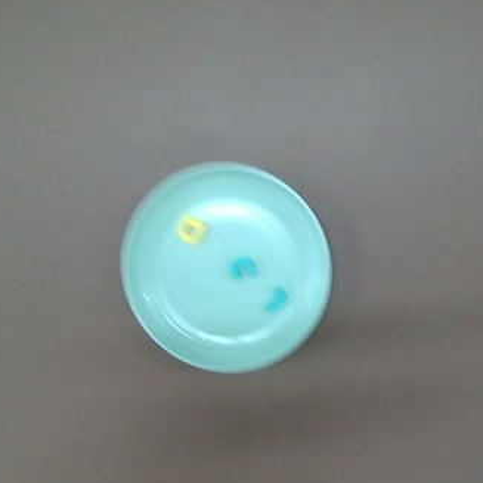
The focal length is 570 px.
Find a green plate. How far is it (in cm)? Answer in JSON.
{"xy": [151, 293], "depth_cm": 56.0}
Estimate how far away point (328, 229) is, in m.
0.558
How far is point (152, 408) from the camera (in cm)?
59.9
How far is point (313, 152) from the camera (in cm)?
54.4
